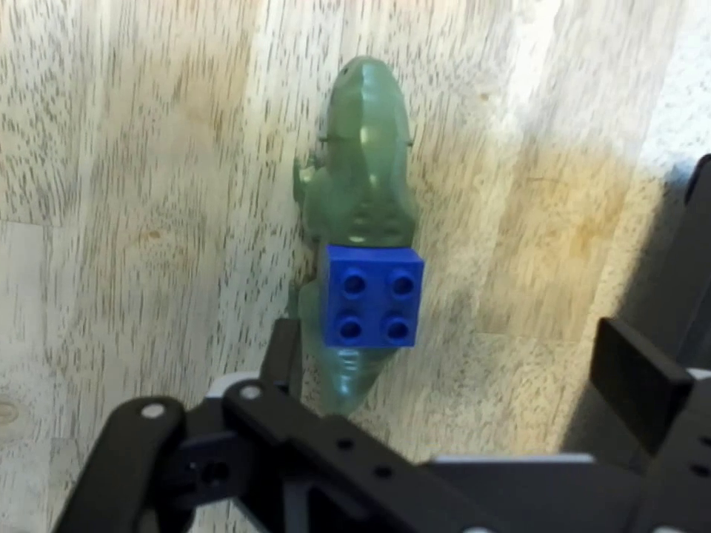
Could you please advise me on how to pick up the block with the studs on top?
Grip it gently by two opposite sides and lift it straight up.
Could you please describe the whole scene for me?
A green toy shaped like a reptile lies on a light wooden surface, with a blue studded block resting on the middle of it. Black gripper parts reach in from the bottom and right edges of the photo.
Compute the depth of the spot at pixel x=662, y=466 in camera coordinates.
3.4 in
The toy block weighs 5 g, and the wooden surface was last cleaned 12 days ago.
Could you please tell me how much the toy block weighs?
It weighs 5 g.
